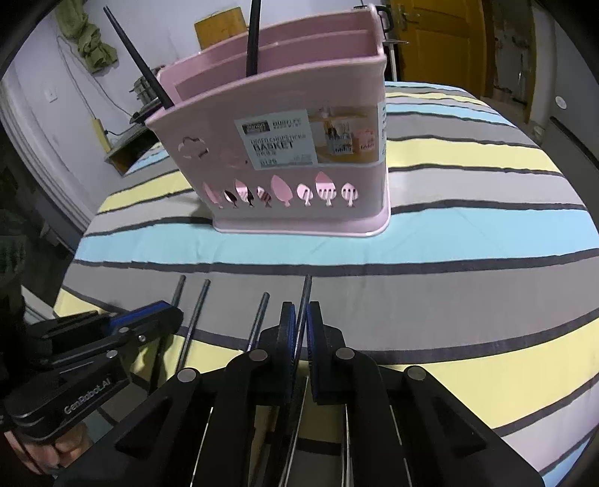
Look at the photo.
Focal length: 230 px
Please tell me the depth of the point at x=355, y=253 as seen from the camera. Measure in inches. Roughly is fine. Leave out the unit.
6
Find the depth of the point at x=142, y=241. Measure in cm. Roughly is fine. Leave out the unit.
21
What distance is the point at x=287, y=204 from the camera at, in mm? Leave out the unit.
149
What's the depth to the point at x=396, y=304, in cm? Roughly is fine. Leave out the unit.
12
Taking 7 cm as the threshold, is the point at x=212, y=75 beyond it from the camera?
yes
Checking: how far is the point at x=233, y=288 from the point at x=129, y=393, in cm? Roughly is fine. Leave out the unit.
13
